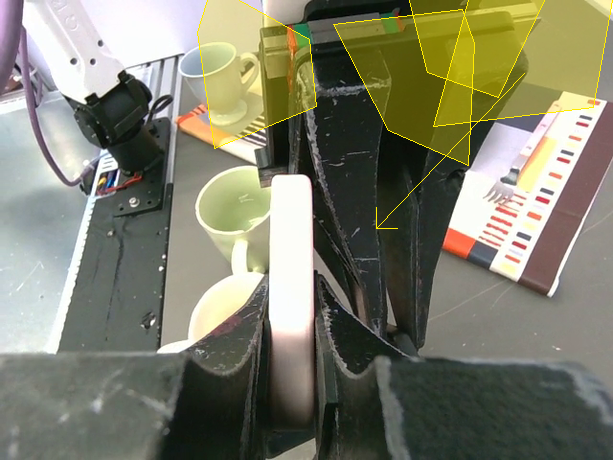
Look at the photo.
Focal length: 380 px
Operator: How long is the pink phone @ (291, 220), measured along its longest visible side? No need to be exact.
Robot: 7cm.
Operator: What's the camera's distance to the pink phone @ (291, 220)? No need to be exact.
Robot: 11cm.
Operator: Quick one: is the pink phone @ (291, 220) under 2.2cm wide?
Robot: Yes.
